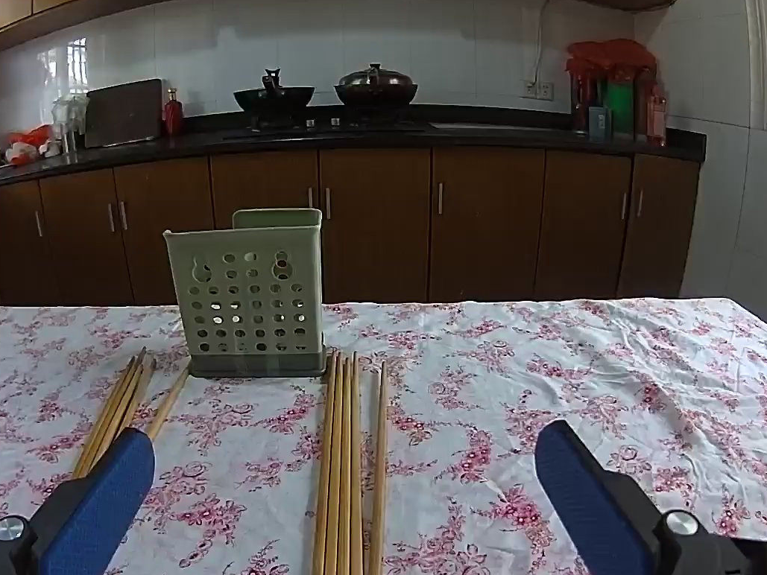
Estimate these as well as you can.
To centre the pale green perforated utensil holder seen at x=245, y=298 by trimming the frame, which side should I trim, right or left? right
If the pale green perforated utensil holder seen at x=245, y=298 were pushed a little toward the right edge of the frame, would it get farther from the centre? no
